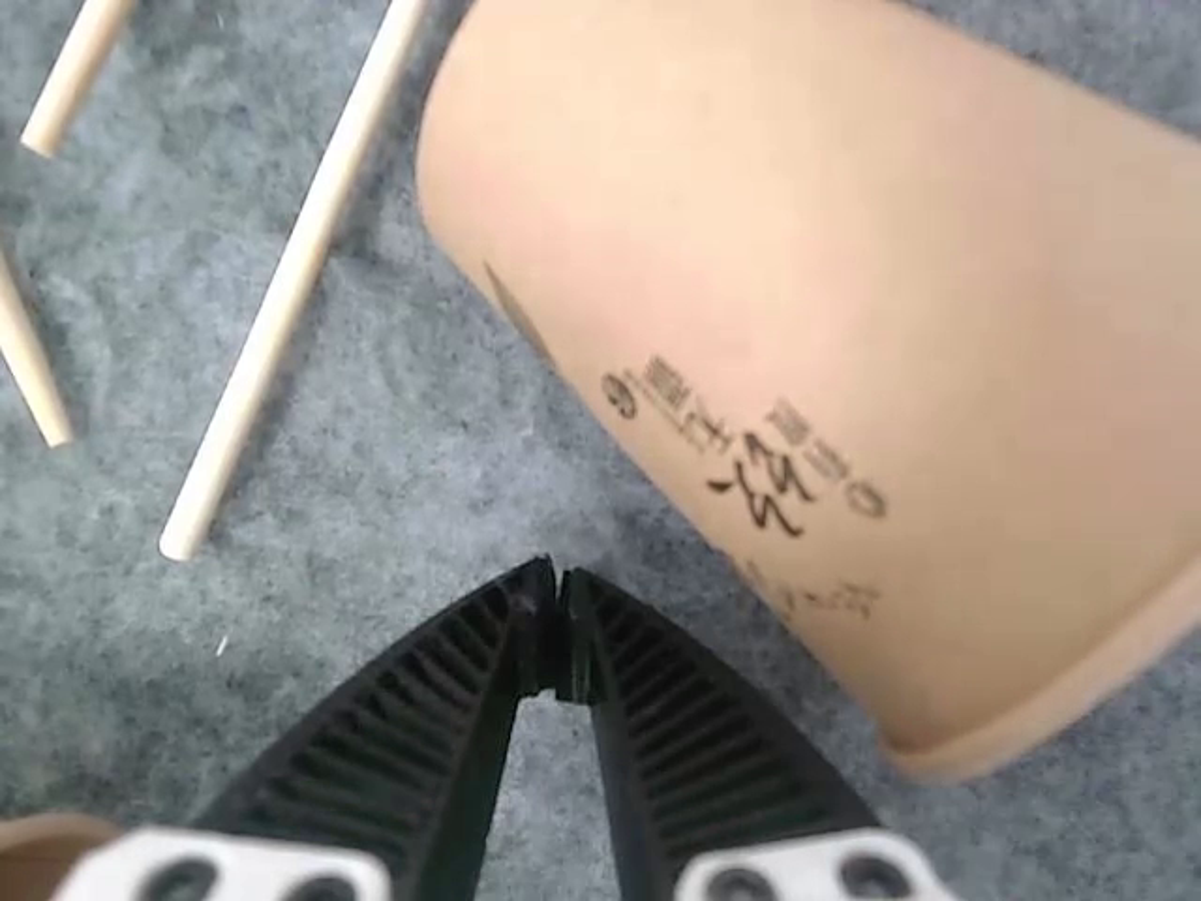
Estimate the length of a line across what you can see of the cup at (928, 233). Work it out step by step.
Actual size ≈ 5.7 cm
Endpoints: (651, 479), (1088, 92)
Apparent size = √((1088 - 651)² + (479 - 92)²) = 584 px
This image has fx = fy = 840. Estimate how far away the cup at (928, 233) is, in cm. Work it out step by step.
Depth = focal length · actual size / apparent size = 840 · 5.7 / 584 = 8.2 cm
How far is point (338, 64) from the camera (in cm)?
14.4
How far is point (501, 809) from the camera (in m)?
0.133
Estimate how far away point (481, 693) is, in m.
0.097
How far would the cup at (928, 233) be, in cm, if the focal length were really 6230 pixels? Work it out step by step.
Depth = focal length · actual size / apparent size = 6230 · 5.7 / 584 = 60.8 cm
